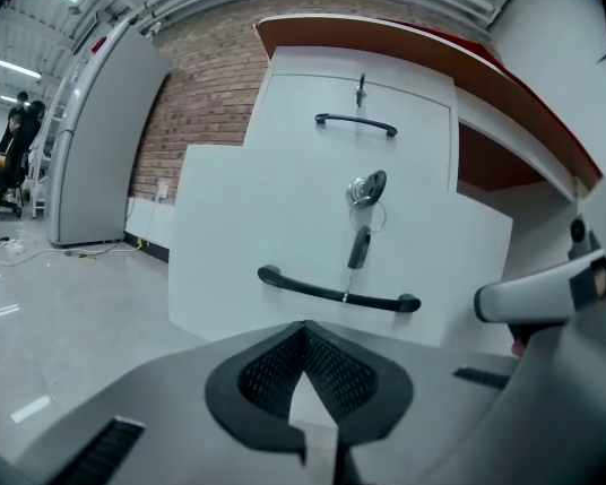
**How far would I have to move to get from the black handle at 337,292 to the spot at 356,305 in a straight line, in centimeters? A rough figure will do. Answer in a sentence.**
The straight-line distance between the black handle at 337,292 and the spot at 356,305 is 4 cm.

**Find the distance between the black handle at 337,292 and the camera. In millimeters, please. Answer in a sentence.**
From the viewpoint of this photo, the black handle at 337,292 is 224 mm away.

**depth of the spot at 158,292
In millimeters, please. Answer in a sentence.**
From the viewpoint of this photo, the spot at 158,292 is 601 mm away.

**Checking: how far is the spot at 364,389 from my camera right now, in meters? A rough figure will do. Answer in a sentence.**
The depth of the spot at 364,389 is 0.06 m.

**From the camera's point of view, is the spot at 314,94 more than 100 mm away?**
Yes

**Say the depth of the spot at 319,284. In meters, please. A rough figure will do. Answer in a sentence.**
In camera coordinates, the spot at 319,284 has a depth of 0.23 m.

